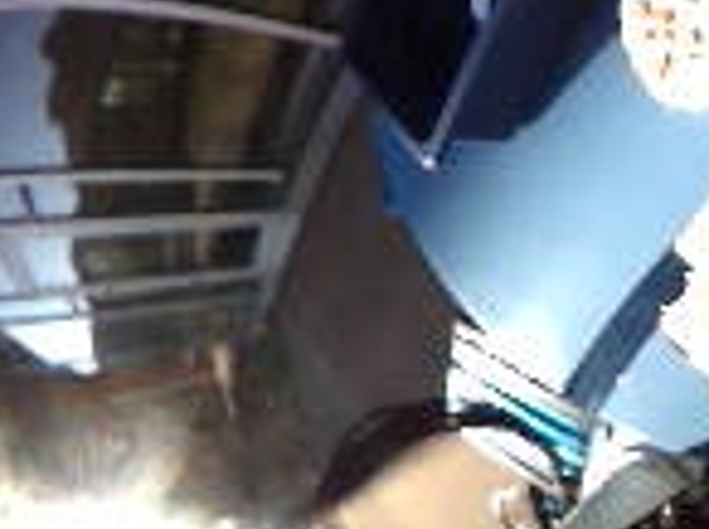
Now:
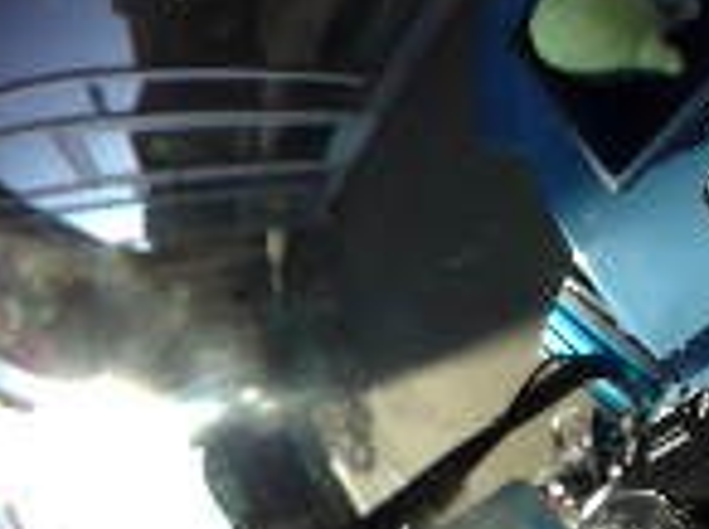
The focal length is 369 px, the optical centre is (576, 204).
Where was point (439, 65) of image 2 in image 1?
[355, 152]
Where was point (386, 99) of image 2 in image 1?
[305, 197]
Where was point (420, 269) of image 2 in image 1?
[362, 370]
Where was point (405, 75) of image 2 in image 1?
[324, 167]
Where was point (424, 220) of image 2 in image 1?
[359, 317]
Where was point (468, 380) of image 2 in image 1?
[432, 483]
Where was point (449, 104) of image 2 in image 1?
[367, 190]
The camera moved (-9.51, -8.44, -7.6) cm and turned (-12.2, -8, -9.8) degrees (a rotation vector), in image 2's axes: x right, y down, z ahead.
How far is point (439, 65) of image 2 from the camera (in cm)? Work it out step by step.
Match in image 1: (355, 152)
Lens distortion: too large to triangulate
Depth ≈ 207.0 cm
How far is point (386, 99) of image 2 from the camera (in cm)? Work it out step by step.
Match in image 1: (305, 197)
Lens distortion: too large to triangulate
Depth ≈ 246.3 cm
